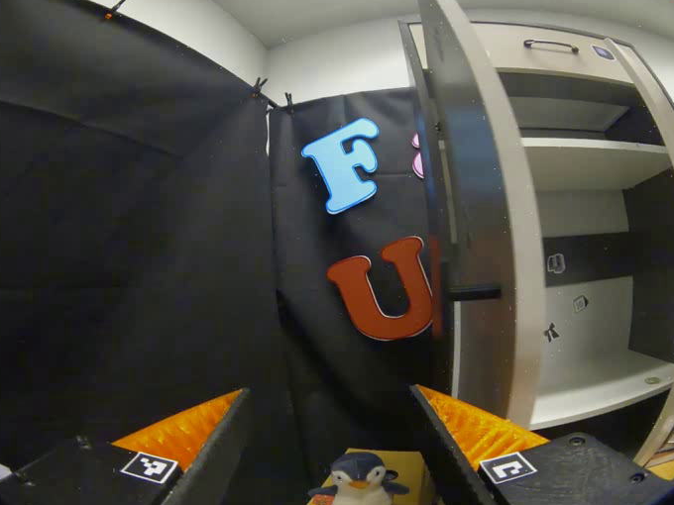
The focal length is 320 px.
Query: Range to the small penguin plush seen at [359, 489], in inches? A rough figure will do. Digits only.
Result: 19
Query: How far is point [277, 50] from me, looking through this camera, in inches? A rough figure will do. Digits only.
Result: 61
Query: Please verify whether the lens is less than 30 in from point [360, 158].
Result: no
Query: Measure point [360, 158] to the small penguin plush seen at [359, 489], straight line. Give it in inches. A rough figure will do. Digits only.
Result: 41
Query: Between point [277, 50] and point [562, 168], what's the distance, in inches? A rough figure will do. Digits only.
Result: 72
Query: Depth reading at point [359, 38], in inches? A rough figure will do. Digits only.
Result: 56
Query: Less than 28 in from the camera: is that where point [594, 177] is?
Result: yes
